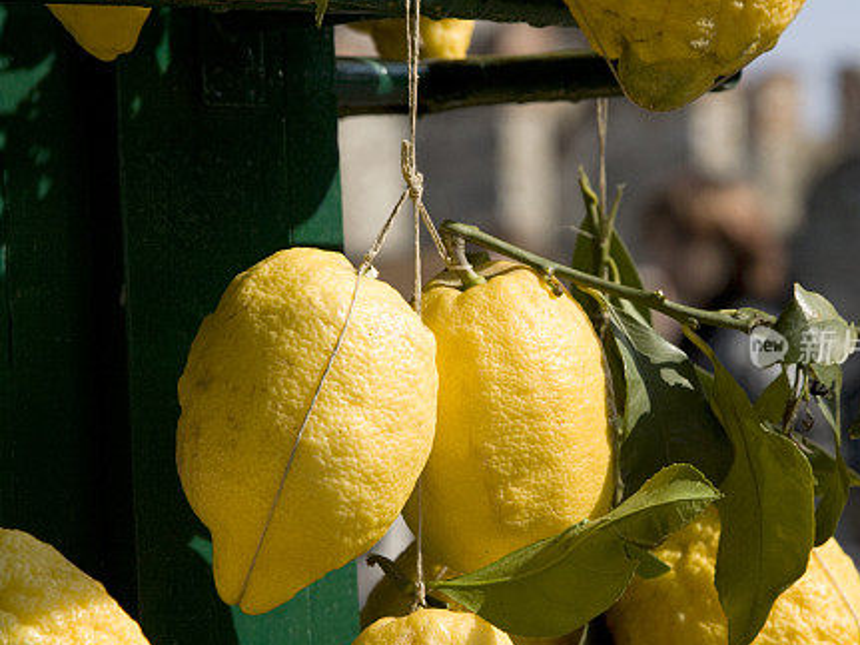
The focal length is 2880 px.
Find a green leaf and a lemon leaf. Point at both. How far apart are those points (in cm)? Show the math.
Green leaf: at (759, 514), depth ≈ 95.3 cm
Lemon leaf: at (583, 560), depth ≈ 89.1 cm
Offset across the image ≈ 6.0 cm
Depth offset = 95.3 − 89.1 = 6.2 cm
Straight-line distance = √(offset across the image² + depth offset²) = √(6.0² + 6.2²) = 8.6 cm
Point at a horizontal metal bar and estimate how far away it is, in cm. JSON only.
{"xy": [471, 82], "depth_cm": 106.2}
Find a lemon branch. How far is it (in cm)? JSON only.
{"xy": [595, 282], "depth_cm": 99.5}
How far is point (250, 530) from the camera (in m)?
0.876
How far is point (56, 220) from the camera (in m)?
0.983
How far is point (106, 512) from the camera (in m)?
0.992
